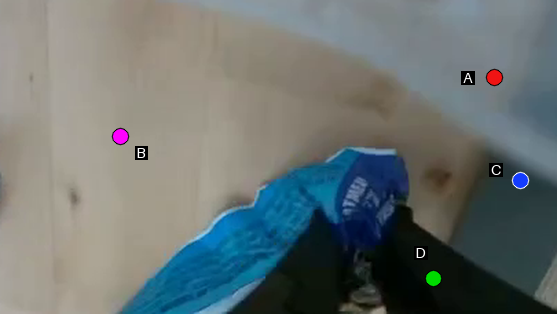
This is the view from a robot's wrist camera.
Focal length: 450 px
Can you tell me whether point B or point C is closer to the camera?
Point C
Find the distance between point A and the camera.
About 0.100 m
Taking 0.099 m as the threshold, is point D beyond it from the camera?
No
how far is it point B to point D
About 0.094 m
